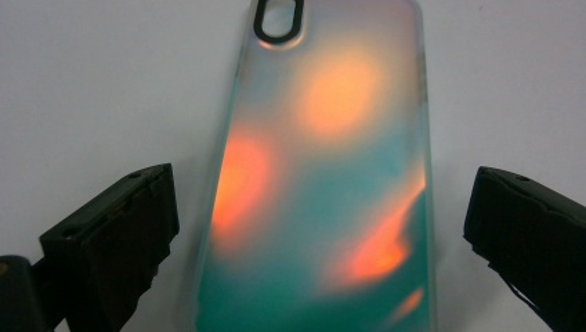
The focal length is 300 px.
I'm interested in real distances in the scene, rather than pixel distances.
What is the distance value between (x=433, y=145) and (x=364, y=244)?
0.049 metres

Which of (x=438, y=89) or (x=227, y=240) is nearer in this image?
(x=227, y=240)

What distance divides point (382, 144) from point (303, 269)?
57 mm

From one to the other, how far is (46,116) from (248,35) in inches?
3.52

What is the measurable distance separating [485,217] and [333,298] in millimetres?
46

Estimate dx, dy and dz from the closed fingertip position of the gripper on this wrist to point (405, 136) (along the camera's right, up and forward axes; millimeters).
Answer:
(34, 19, 4)

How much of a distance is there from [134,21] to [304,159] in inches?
4.08

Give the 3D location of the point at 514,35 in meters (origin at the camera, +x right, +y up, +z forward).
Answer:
(0.101, 0.060, 0.136)

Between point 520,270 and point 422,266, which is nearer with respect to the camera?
point 520,270

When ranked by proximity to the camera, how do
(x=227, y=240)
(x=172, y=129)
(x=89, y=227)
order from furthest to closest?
(x=172, y=129)
(x=227, y=240)
(x=89, y=227)

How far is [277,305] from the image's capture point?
84 mm

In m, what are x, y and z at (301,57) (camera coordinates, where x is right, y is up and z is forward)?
(0.004, 0.047, 0.128)

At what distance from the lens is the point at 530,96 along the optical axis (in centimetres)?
12.5

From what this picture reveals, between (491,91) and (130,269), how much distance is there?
145 mm

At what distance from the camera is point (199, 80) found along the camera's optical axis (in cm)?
12.7

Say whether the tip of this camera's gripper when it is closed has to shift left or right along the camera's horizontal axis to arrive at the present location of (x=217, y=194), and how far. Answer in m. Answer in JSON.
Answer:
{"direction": "left", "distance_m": 0.037}

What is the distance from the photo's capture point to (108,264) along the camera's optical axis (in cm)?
6.3

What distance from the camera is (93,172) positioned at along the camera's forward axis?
113 millimetres

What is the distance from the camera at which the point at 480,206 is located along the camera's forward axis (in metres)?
0.080

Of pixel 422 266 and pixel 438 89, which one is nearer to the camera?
pixel 422 266

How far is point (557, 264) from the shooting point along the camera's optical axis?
0.209 feet

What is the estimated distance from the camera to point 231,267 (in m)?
0.090

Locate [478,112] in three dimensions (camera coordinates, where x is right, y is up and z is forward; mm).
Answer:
(76, 22, 123)

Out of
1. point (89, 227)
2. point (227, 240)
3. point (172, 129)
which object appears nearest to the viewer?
point (89, 227)

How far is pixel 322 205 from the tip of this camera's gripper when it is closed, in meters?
0.009

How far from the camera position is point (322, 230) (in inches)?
3.96

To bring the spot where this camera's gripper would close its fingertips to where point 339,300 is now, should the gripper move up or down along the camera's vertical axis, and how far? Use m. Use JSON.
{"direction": "down", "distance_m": 0.030}
